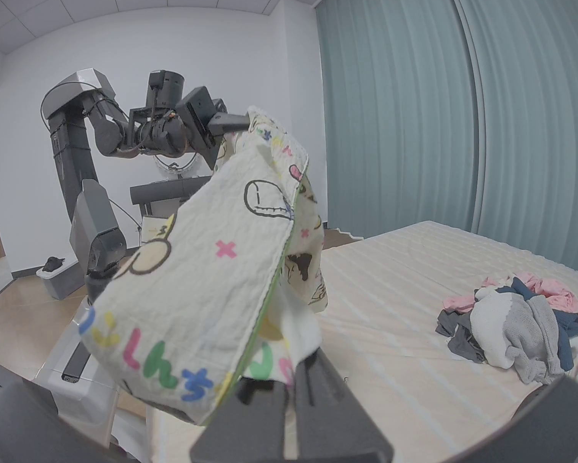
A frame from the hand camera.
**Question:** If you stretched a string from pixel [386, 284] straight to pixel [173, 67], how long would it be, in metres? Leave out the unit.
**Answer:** 2.67

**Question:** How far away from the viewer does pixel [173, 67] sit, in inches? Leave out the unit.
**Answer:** 61

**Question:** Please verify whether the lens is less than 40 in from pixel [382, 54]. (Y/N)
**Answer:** N.

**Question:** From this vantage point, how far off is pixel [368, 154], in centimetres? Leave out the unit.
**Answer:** 171

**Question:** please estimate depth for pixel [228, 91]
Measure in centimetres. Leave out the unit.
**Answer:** 189

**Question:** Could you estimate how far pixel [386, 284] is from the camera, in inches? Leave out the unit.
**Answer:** 22

